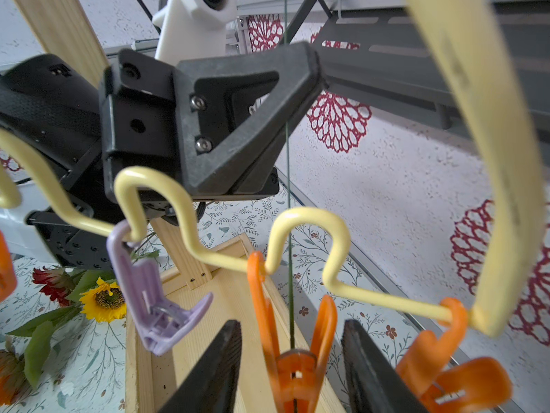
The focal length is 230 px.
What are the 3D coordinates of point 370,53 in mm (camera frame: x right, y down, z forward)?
(103, -154, 239)

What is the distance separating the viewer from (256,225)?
0.604 metres

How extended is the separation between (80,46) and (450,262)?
0.519m

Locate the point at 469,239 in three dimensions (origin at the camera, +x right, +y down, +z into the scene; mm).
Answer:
(258, 41, 287)

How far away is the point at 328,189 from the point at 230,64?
475mm

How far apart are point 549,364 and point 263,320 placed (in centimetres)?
39.0

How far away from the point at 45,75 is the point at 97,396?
1.429 ft

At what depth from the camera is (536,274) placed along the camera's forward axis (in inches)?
9.13

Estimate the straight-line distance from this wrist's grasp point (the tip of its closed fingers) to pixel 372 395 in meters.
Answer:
0.037

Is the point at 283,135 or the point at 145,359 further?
the point at 145,359

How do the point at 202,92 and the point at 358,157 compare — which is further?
the point at 358,157

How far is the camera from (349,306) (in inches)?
16.20

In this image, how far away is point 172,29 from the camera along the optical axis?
0.145 meters

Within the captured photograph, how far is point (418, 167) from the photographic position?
31.7cm

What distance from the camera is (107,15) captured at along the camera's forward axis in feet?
1.788

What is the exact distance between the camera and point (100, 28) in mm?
550

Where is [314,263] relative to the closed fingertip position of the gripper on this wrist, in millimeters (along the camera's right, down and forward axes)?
(79, 63, 395)

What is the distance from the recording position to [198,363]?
7.2cm

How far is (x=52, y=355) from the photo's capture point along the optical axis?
1.449 feet

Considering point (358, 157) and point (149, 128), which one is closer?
point (149, 128)

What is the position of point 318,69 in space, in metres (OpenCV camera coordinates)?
(0.018, -0.052, 0.092)

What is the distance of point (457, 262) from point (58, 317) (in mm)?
681

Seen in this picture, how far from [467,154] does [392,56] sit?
0.140 metres

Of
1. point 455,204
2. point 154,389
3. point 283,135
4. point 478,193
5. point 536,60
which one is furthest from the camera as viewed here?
point 154,389

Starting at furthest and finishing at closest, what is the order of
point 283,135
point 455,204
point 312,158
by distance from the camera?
point 312,158, point 455,204, point 283,135

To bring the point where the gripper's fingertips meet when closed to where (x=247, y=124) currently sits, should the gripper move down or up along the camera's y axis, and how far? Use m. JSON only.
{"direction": "up", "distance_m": 0.085}

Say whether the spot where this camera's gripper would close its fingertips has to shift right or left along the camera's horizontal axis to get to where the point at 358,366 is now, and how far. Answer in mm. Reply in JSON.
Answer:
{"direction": "right", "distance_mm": 20}
